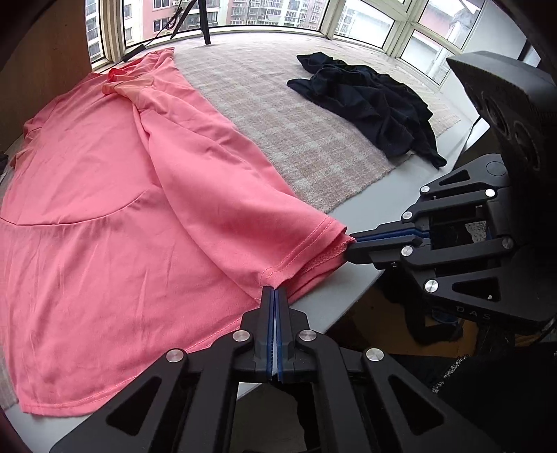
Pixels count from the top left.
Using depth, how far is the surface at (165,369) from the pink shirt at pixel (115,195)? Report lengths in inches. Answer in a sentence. The actual distance between the surface at (165,369) and the pink shirt at pixel (115,195) is close to 6.4 in.
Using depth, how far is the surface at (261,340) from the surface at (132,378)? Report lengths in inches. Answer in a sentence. The actual distance between the surface at (261,340) and the surface at (132,378) is close to 4.4 in.
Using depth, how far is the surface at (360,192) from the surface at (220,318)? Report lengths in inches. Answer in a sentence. The actual distance between the surface at (360,192) and the surface at (220,318) is close to 7.0 in.
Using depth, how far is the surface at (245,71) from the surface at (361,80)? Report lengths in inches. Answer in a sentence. The actual distance between the surface at (245,71) and the surface at (361,80) is close to 7.8 in.
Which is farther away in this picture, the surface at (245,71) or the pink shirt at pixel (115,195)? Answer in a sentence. Given the surface at (245,71) and the pink shirt at pixel (115,195), the farther one from the lens is the surface at (245,71).
